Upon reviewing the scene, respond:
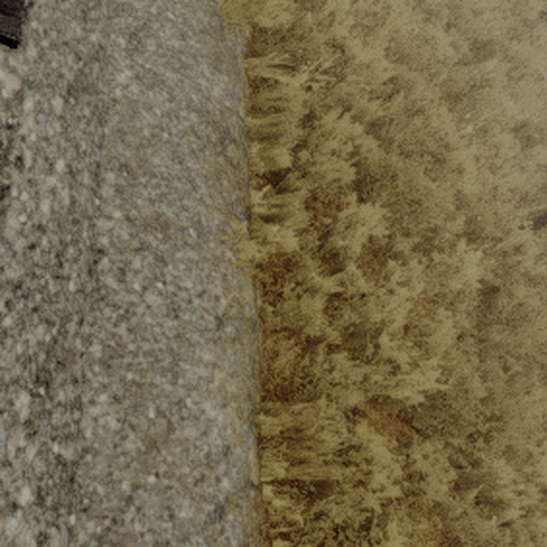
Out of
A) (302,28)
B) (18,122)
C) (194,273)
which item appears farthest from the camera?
(302,28)

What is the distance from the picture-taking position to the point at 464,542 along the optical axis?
492cm

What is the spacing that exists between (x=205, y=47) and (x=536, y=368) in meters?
3.89

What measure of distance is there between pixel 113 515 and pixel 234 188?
7.10ft

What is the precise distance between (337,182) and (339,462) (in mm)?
2072

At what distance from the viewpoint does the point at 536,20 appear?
9136 mm

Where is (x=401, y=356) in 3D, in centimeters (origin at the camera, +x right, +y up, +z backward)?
(85, -57, -440)

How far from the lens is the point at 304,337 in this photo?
4.61 meters

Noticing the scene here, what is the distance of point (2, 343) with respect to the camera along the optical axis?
2483 millimetres

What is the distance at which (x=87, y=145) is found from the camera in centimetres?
325

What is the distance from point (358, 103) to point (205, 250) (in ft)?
9.35

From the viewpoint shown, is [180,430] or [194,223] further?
[194,223]

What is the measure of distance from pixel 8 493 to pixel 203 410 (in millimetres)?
1123

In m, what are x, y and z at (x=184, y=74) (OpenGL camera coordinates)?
(-0.60, 1.31, -4.01)

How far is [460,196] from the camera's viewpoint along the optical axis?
6.26 meters

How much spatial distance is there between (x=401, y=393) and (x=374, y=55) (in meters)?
3.06

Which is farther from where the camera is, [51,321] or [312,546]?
[312,546]

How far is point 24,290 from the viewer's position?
264 centimetres

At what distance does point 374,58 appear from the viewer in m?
6.09

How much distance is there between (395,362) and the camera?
16.1 feet

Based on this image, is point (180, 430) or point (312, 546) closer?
point (180, 430)

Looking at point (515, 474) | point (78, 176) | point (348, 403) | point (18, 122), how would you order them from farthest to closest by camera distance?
point (515, 474), point (348, 403), point (78, 176), point (18, 122)

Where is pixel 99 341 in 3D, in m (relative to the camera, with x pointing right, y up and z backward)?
(-0.86, -0.33, -2.95)
